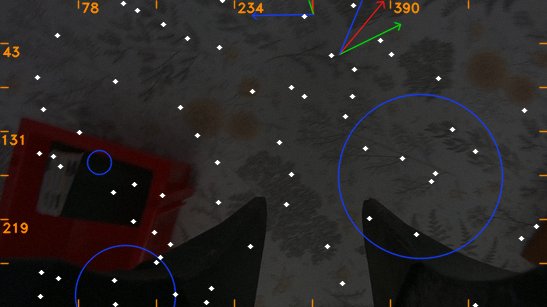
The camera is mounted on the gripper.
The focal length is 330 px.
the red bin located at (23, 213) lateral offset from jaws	left 9.3 inches
